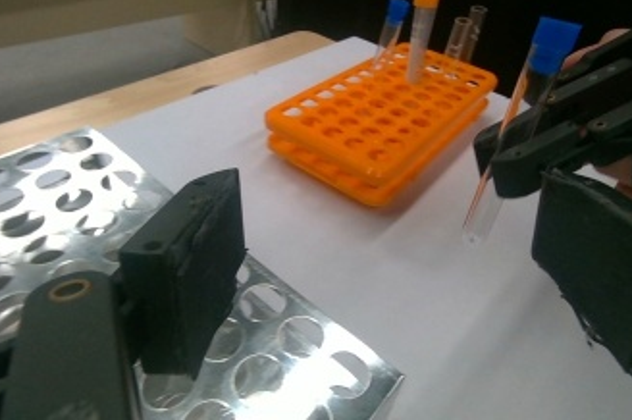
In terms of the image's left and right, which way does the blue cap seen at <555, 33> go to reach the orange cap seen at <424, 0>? Left.
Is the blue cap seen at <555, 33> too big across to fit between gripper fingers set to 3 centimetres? No.
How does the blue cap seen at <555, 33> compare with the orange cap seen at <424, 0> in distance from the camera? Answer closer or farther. Closer.
